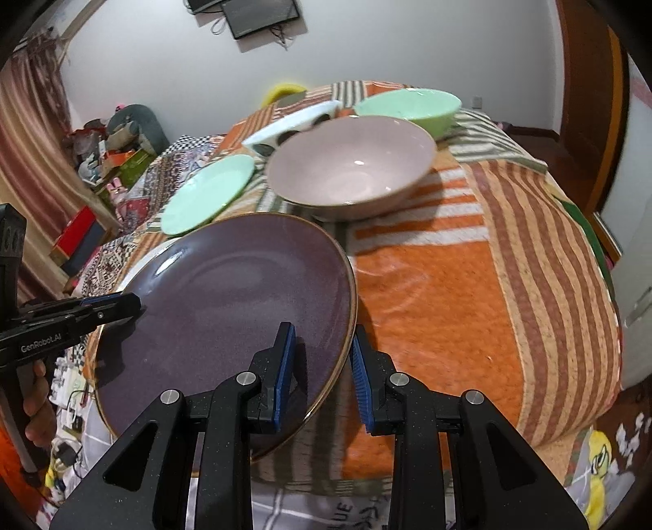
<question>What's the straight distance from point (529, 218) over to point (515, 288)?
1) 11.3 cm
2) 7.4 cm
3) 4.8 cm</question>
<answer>2) 7.4 cm</answer>
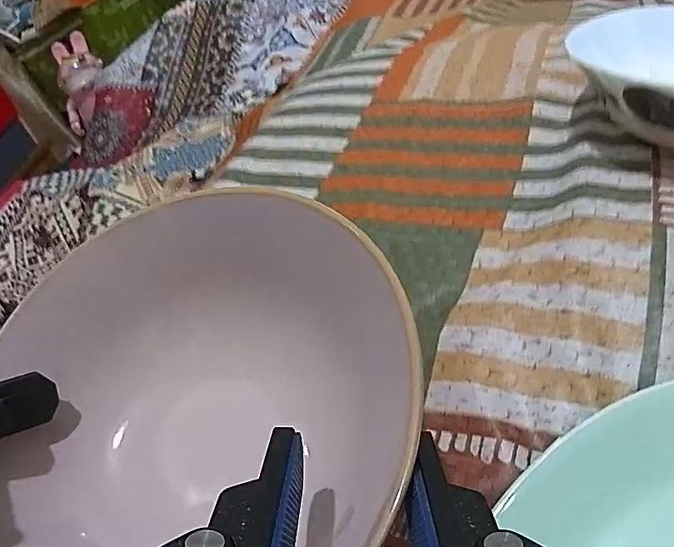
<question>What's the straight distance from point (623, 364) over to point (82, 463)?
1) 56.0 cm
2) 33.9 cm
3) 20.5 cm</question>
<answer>3) 20.5 cm</answer>
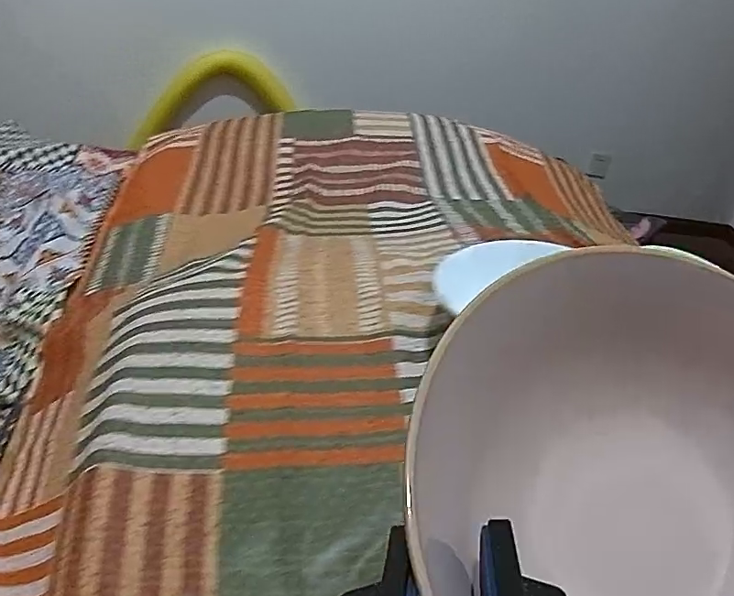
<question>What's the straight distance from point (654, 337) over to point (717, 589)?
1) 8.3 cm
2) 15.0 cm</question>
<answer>1) 8.3 cm</answer>
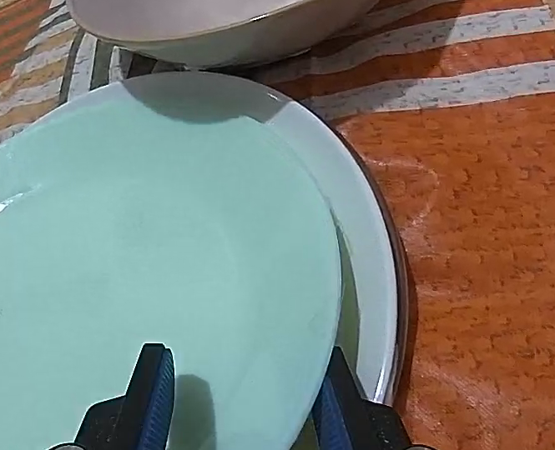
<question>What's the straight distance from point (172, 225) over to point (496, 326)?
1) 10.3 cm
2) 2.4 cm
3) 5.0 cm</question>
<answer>1) 10.3 cm</answer>
